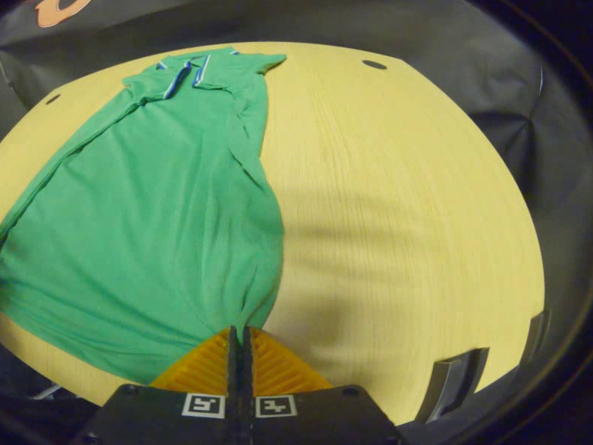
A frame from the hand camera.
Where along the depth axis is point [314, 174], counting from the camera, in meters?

0.206 meters

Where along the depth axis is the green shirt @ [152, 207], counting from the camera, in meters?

0.168 meters

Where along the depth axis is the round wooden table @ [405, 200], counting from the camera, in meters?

0.204 meters

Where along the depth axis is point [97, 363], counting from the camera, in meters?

0.100 meters

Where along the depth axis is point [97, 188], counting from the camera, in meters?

0.169 meters

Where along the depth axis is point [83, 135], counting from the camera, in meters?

0.201 meters

